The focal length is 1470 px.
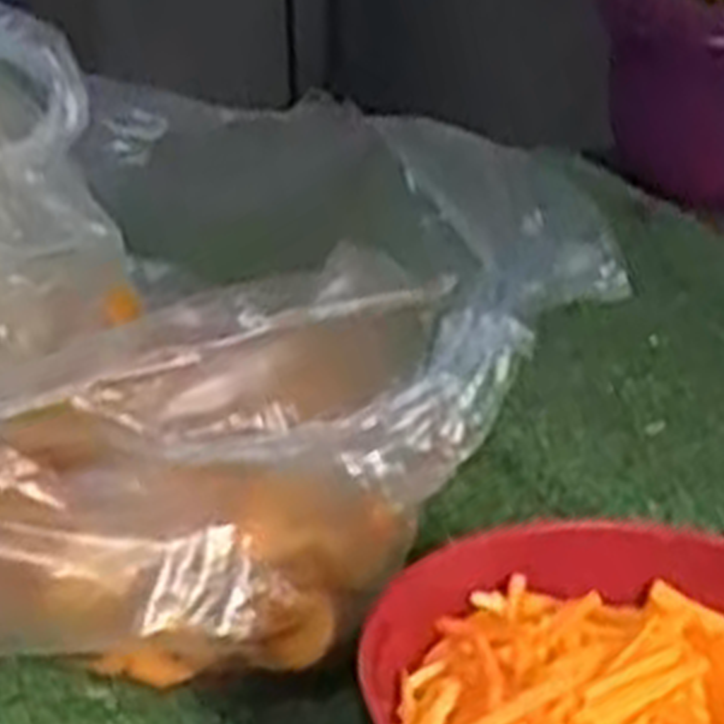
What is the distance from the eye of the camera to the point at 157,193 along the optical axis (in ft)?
1.454

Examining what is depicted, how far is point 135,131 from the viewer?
0.429 meters

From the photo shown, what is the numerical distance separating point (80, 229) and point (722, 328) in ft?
1.060

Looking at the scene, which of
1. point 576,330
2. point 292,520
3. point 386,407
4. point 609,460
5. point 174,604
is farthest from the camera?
point 576,330

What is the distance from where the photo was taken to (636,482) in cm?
55.2

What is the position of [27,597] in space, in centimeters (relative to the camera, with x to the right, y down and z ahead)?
(-9.1, 6.4, 39.8)

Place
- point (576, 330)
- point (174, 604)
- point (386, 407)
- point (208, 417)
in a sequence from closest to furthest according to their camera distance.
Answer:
point (386, 407), point (208, 417), point (174, 604), point (576, 330)

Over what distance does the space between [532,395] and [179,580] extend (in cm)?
24.2

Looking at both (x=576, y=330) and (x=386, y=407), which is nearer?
(x=386, y=407)

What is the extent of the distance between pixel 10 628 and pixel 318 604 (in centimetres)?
8.8

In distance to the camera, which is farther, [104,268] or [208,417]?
[104,268]

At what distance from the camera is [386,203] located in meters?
0.464

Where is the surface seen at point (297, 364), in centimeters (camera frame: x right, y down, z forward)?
(-1.6, 0.1, 35.8)

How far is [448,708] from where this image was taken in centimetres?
36.8

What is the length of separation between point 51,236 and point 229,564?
0.114m

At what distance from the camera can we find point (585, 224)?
0.396 m

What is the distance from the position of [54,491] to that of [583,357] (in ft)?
1.017

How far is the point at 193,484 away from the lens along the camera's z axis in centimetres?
40.8

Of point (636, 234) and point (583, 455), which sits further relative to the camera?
point (636, 234)

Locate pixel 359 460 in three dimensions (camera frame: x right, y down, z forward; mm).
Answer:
(-1, 22, 325)

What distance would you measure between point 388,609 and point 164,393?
8.3cm

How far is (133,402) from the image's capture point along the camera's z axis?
340 millimetres

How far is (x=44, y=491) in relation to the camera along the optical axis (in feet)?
1.238
